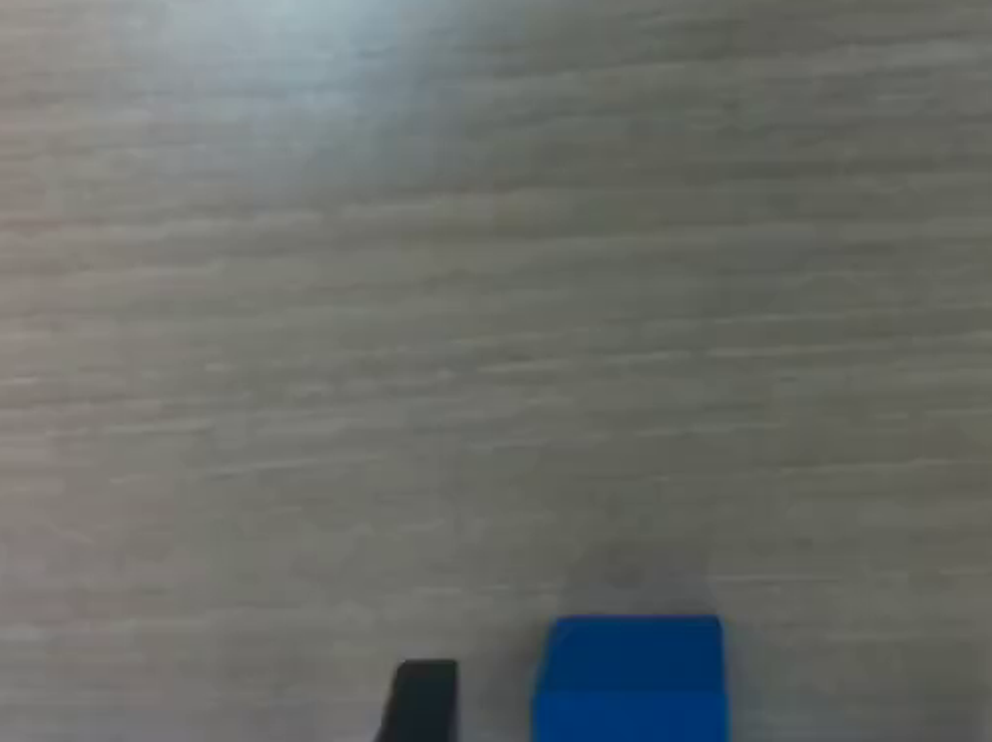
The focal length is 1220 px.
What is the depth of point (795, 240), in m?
0.177
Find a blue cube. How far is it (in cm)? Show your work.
Position in the image: (621, 677)
Endpoints: (539, 679), (723, 679)
Apparent span = 723 − 539 = 184 px
Physical span ≈ 2.4 cm
Distance from the camera = focal length × physical span / apparent span = 1220 × 2.4 / 184 = 15.9 cm
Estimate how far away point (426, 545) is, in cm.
18.5
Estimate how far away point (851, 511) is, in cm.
17.9
